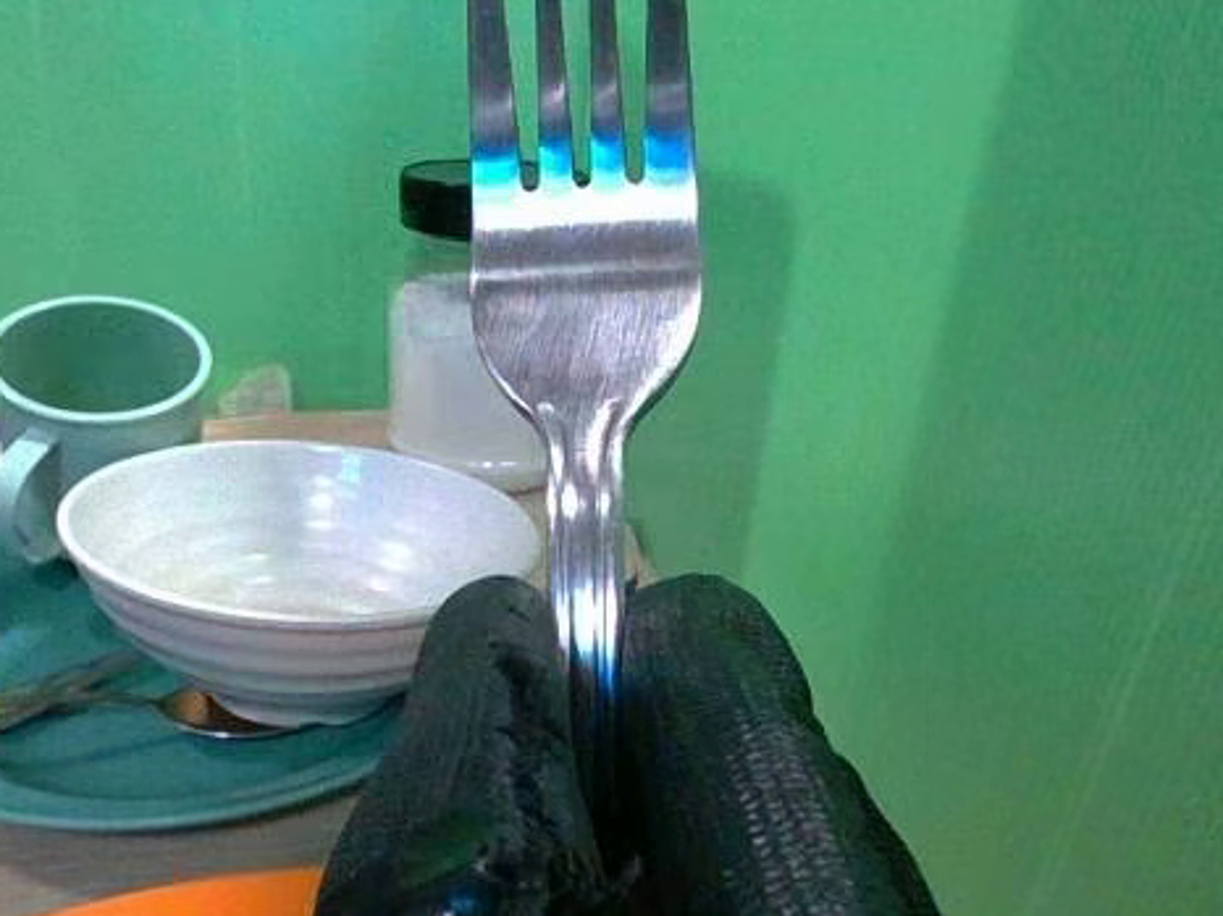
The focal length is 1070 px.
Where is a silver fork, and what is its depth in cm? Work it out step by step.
Location: (589, 269)
Endpoints: (492, 367), (679, 365)
Size in the image = √((679 − 492)² + (367 − 365)²) = 187 px
Real size ≈ 1.9 cm
Depth = focal length × real size ÷ size in the image = 1070 × 1.9 ÷ 187 = 10.9 cm
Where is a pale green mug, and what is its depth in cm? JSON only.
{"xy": [98, 376], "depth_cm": 40.1}
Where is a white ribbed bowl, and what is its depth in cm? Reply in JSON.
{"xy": [279, 570], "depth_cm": 35.1}
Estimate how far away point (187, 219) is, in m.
0.51
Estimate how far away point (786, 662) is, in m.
0.08
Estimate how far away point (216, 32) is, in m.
0.48
